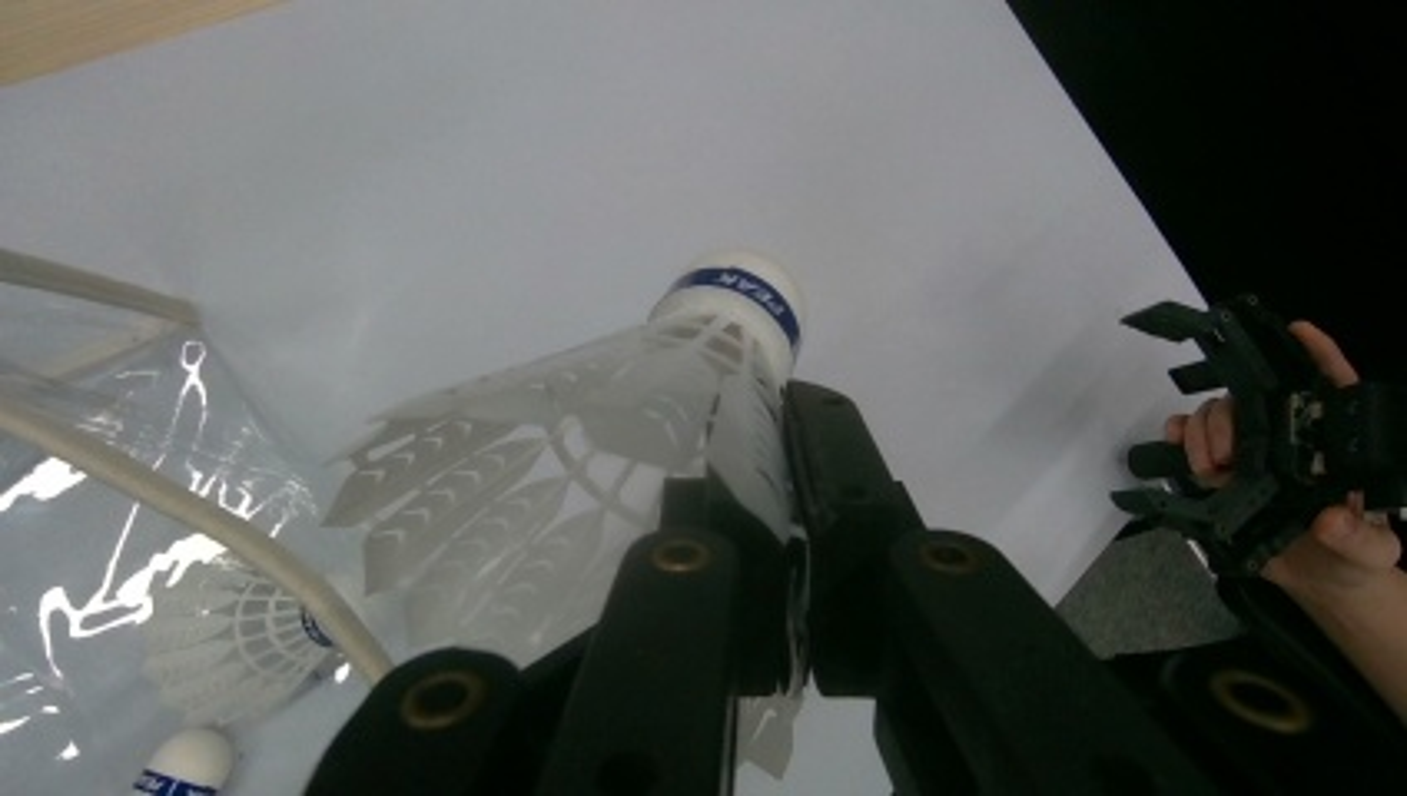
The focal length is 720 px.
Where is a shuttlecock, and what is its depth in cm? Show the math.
Location: (237, 641)
Endpoints: (180, 582), (271, 704)
Apparent size = sqrt((271 - 180)^2 + (704 - 582)^2) = 152 px
True size ≈ 6.1 cm
Depth = focal length * true size / apparent size = 720 * 6.1 / 152 = 28.9 cm
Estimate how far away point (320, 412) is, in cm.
31.6
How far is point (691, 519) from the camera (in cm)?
8.7
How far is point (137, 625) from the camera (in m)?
0.28
